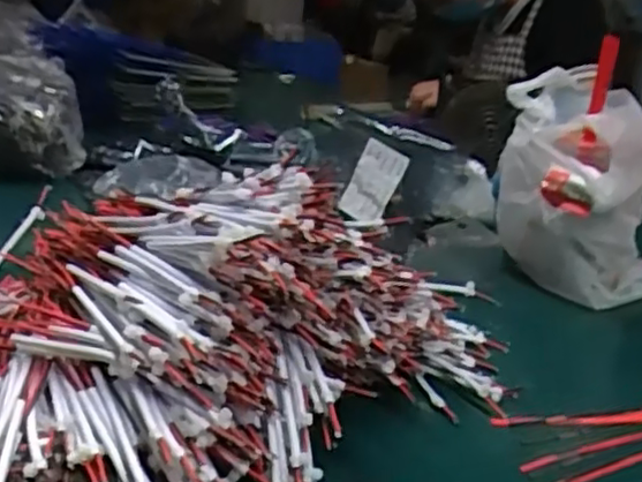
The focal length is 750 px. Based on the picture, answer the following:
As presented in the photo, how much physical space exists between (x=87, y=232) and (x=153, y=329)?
105mm

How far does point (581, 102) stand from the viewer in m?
0.705

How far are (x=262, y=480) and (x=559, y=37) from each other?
1.136m

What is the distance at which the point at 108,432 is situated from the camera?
0.336m

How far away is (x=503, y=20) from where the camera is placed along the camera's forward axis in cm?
137.2

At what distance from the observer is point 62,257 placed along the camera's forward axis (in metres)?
0.413

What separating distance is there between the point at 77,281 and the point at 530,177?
1.312 ft

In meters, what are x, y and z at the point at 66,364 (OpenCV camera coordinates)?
(-0.121, 0.059, 0.364)

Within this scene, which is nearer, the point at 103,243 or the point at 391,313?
the point at 103,243

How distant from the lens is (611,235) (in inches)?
24.05

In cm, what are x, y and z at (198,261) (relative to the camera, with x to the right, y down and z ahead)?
(-5.6, 0.9, 34.7)

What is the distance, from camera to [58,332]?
0.360 meters

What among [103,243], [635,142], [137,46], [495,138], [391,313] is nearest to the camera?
[103,243]

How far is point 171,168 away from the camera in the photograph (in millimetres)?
814

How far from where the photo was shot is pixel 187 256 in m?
0.354

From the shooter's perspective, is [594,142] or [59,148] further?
[59,148]

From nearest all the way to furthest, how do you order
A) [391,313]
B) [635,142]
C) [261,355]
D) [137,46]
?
[261,355]
[391,313]
[635,142]
[137,46]

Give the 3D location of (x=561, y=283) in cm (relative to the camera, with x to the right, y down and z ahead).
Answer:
(21.2, 3.7, 65.2)

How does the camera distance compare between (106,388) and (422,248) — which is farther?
(422,248)

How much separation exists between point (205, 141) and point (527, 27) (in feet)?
2.040

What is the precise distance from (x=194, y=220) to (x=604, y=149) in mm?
392

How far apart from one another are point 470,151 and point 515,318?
284 millimetres

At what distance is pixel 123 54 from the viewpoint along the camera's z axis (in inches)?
42.01
